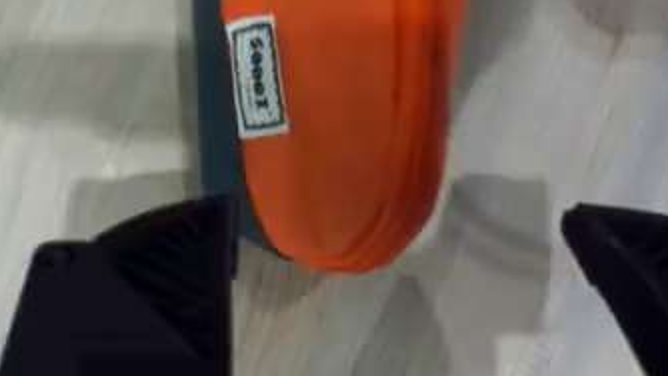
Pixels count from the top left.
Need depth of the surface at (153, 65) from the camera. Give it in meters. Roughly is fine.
Maybe 0.26 m.
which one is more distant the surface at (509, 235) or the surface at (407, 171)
The surface at (509, 235) is further away.
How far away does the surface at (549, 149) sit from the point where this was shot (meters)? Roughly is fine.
0.30 m, roughly.
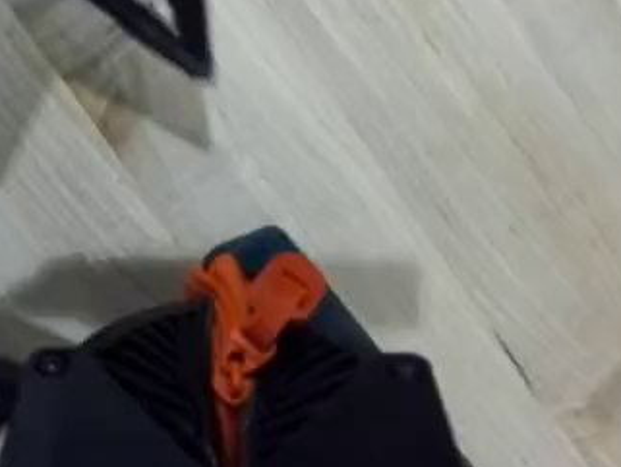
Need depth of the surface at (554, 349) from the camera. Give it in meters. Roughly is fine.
Maybe 0.33 m.
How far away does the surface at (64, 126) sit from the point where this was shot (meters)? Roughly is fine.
0.28 m, roughly.
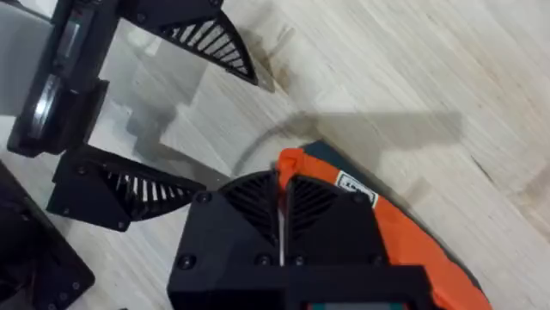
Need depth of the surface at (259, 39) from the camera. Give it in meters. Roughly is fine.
Maybe 0.30 m.
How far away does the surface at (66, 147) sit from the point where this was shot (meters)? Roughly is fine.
0.21 m, roughly.
